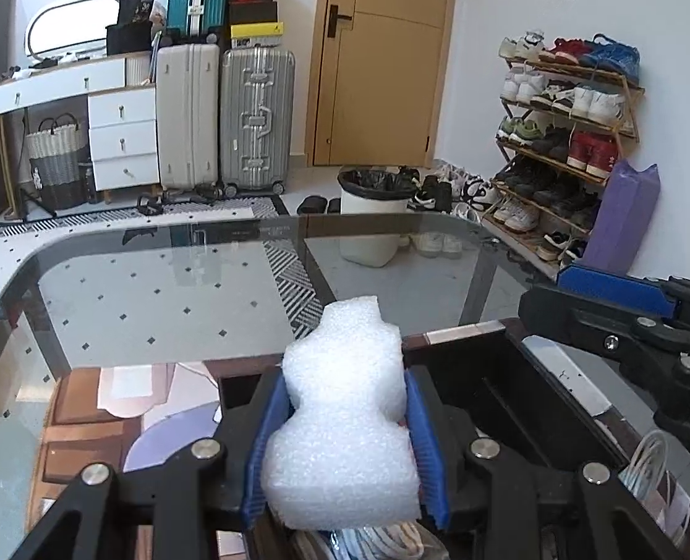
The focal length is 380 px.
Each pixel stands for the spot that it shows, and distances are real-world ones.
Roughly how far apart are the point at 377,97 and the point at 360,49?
1.135 ft

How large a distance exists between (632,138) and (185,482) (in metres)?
1.752

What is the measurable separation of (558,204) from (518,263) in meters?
1.186

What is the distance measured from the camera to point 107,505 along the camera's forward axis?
53 millimetres

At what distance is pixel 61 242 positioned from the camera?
42.3 centimetres

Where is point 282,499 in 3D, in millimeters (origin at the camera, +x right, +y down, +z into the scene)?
(-14, 49, 75)

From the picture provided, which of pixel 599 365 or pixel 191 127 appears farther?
pixel 191 127

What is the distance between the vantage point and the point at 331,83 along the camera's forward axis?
2134mm

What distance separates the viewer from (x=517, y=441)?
0.205 meters

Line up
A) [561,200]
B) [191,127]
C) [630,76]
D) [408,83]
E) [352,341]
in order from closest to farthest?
[352,341] → [630,76] → [561,200] → [191,127] → [408,83]

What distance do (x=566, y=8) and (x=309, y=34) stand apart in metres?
1.461

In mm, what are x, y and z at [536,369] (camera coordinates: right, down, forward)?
(111, 52, 196)

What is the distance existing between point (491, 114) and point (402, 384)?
7.623 feet

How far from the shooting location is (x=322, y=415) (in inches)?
3.67

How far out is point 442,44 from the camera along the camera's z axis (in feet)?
7.166

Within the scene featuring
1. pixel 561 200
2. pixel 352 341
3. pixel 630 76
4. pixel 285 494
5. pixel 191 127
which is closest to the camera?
pixel 285 494

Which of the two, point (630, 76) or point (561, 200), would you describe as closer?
point (630, 76)

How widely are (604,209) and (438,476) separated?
1485 millimetres

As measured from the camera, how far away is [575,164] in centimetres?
128.9

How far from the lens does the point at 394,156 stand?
100.72 inches

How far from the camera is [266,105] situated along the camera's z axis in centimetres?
162.2

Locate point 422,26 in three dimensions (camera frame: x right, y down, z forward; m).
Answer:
(0.512, -1.678, 2.078)

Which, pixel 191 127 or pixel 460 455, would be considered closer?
pixel 460 455
